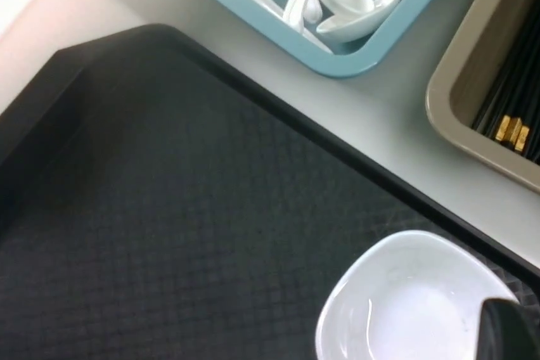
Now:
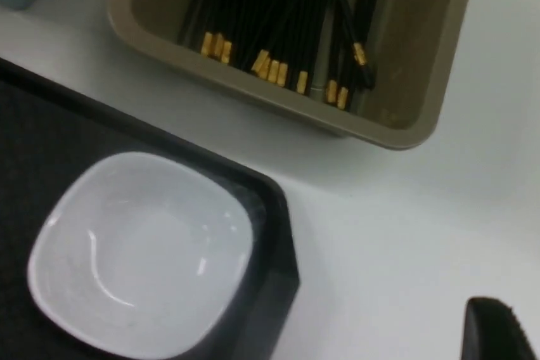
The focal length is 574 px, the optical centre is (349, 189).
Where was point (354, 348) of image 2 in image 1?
out of view
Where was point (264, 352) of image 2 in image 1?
out of view
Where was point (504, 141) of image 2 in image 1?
out of view
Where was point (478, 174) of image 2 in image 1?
out of view
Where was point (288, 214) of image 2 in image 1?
out of view
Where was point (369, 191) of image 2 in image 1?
out of view
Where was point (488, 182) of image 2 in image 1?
out of view
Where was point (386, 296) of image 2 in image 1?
out of view
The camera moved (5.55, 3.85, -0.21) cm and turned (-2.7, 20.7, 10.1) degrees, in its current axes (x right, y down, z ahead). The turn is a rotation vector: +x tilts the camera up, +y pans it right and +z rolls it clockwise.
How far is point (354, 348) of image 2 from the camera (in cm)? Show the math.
Same point in image 1: out of view, so can't triangulate
Estimated depth: about 43.7 cm
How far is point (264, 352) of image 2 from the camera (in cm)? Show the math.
Same point in image 1: out of view, so can't triangulate
Estimated depth: about 40.0 cm
